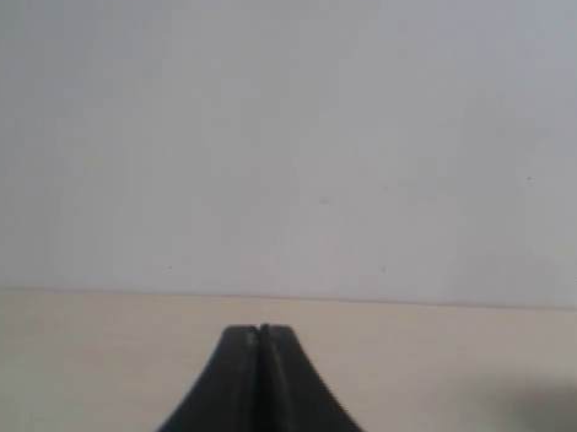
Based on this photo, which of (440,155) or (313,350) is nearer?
(313,350)

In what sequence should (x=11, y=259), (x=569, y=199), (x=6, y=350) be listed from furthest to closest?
1. (x=569, y=199)
2. (x=11, y=259)
3. (x=6, y=350)

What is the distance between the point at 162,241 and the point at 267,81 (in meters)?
0.21

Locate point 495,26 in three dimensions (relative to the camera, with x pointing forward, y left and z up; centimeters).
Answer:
(63.0, -21.0, 19.3)

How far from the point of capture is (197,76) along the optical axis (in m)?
0.61

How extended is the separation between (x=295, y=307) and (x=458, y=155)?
24.8cm

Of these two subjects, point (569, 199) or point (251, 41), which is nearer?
point (251, 41)

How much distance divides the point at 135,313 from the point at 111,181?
144 millimetres

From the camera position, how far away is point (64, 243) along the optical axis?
0.65 metres

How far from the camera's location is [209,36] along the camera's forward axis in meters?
0.59

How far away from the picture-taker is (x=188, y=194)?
0.65 meters

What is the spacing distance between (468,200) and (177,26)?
1.217ft

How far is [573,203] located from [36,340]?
598mm

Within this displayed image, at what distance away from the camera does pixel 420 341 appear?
0.65 m

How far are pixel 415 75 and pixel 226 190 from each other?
0.23 meters

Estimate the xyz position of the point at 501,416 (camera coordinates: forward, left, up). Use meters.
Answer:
(0.532, -0.181, -0.171)

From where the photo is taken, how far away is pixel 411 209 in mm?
692

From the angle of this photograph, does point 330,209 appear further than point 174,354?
Yes

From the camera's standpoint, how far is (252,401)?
0.09m

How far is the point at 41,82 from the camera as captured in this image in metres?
0.59

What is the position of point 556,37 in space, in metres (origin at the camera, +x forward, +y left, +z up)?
(0.642, -0.276, 0.184)

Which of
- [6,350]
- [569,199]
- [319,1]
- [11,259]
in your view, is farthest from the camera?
[569,199]

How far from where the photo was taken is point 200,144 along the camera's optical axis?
0.63 metres
